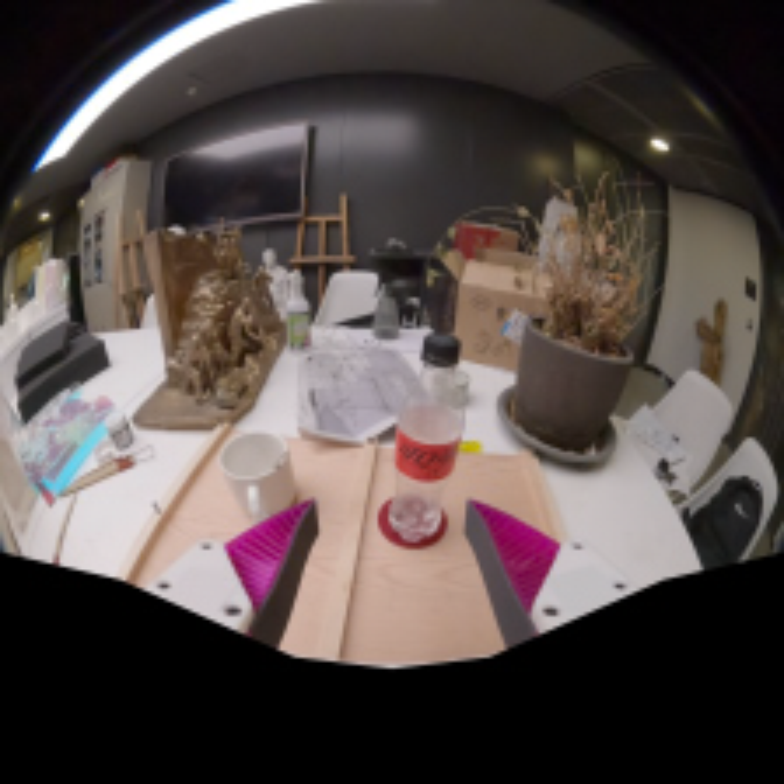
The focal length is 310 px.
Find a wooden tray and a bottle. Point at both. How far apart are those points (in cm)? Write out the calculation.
Wooden tray: at (362, 596), depth ~ 27.0 cm
Bottle: at (432, 421), depth ~ 24.8 cm
Difference in the image plane ~ 20.5 cm
Depth difference = 27.0 - 24.8 = 2.2 cm
Distance = sqrt(difference in the image plane**2 + depth difference**2) = sqrt(20.5**2 + 2.2**2) = 20.6 cm
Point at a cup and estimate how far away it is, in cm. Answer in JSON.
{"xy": [257, 467], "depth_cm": 38.7}
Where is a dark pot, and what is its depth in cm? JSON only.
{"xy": [565, 397], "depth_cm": 43.6}
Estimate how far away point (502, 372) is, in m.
0.795
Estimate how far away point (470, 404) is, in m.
0.641
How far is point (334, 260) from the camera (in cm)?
215.9
